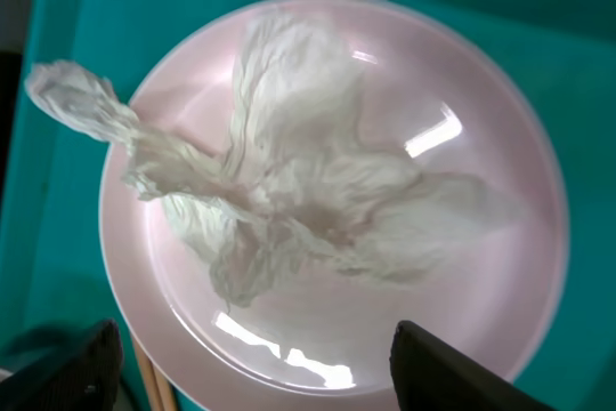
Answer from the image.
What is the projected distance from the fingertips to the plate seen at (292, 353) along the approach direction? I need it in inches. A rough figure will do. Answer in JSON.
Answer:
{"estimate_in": 2}
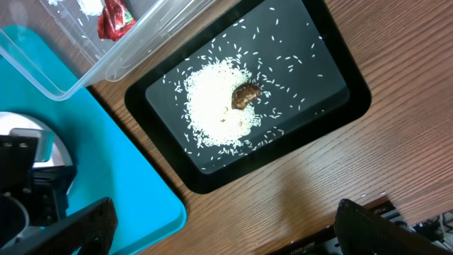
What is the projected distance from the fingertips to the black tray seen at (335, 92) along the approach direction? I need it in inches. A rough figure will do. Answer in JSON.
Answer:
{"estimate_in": 9}
